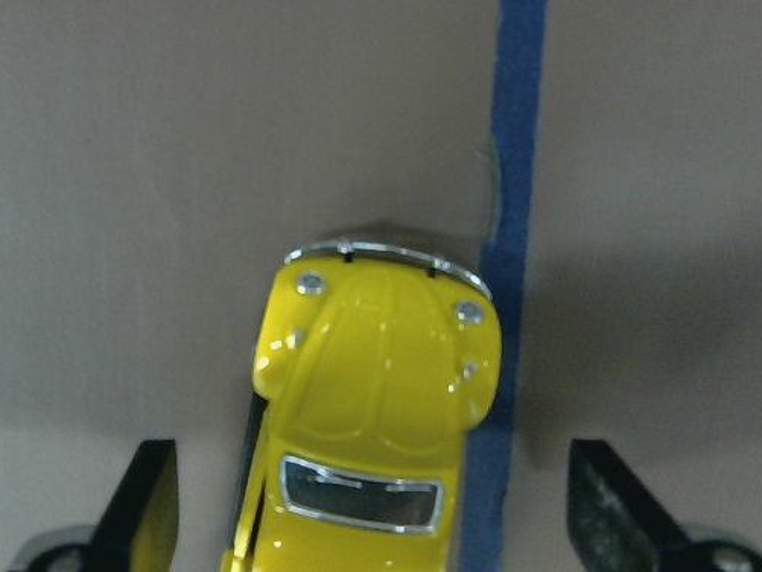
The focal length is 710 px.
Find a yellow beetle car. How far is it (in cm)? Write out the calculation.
Pixel: (376, 365)
Edge pixels: (266, 401), (464, 433)
Size in the image = √((464 - 266)² + (433 - 401)²) = 201 px
Physical size ≈ 3.7 cm
Distance from the camera = focal length × physical size / size in the image = 710 × 3.7 / 201 = 13.1 cm
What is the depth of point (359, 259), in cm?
14.3
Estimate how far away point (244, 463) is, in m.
0.16
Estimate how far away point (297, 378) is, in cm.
13.1
